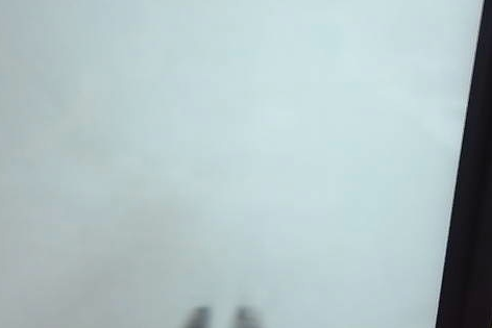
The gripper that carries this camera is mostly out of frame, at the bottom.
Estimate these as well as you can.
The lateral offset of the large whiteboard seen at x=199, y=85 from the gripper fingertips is 4.6cm to the left.
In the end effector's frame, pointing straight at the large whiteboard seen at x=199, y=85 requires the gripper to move down.
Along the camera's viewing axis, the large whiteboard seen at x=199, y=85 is 35.4cm out.
